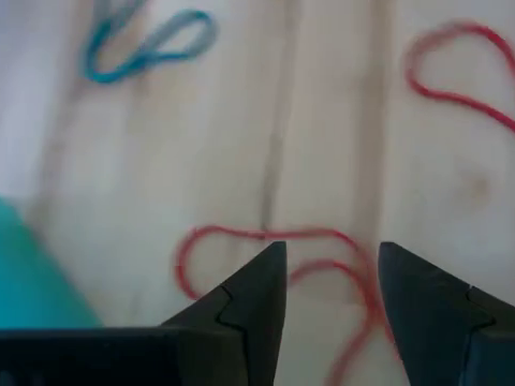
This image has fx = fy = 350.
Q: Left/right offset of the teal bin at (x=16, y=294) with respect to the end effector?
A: Left: 130 mm.
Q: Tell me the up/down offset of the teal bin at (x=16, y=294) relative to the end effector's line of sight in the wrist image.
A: Down: 33 mm.
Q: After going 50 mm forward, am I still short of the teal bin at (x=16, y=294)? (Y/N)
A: N.
